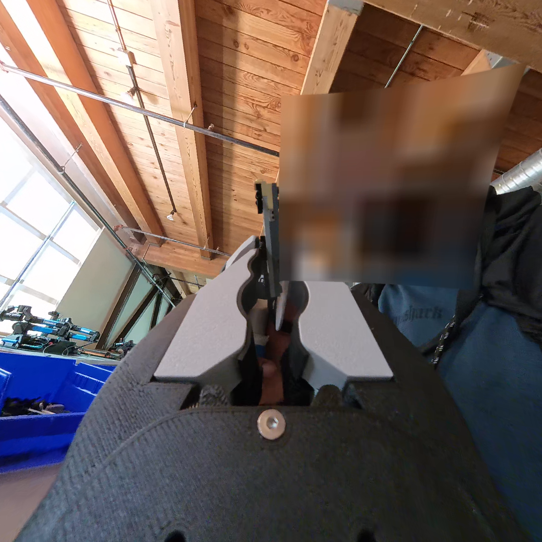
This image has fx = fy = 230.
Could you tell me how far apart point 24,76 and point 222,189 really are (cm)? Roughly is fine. 224
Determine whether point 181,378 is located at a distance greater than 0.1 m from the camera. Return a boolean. False
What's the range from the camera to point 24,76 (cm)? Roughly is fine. 222
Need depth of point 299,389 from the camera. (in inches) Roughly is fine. 7
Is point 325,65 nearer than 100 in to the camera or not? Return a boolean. True
